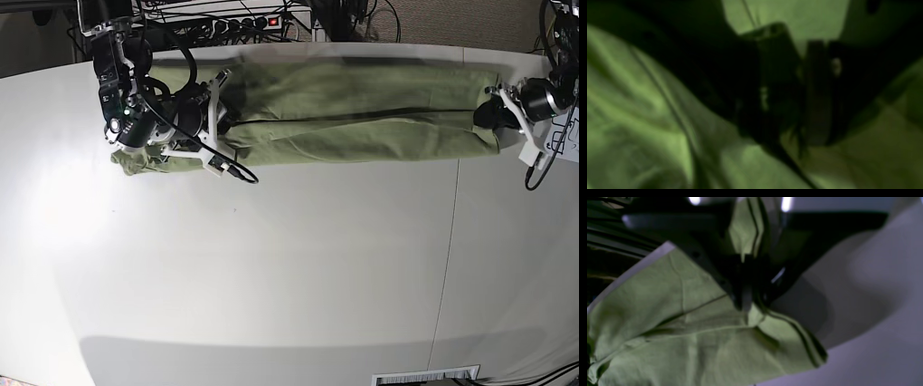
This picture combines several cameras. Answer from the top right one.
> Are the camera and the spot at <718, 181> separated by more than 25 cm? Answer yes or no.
no
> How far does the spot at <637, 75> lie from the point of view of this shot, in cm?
I'd estimate 13 cm.
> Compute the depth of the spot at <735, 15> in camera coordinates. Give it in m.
Looks like 0.15 m.
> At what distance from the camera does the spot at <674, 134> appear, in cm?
It's about 12 cm away.
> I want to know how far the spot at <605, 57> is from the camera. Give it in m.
The spot at <605, 57> sits about 0.14 m away.
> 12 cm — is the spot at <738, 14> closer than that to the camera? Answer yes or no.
no
